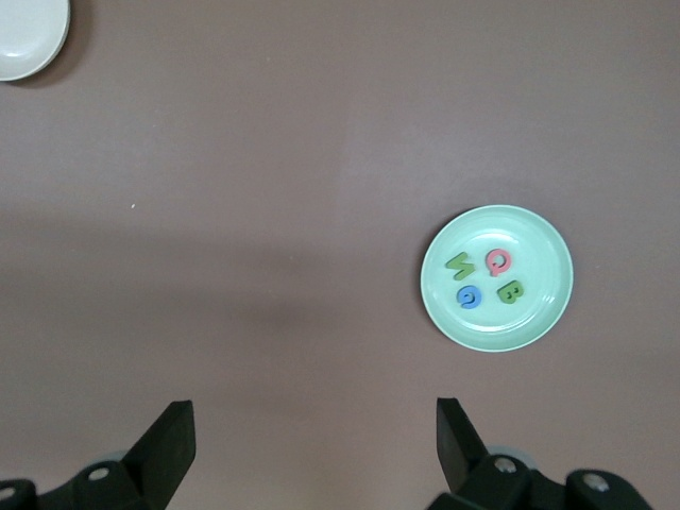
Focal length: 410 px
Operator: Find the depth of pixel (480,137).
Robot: Roughly 54.5 cm from the viewpoint.
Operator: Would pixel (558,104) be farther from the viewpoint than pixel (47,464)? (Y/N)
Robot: N.
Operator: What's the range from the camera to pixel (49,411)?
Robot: It's 63.8 cm away.
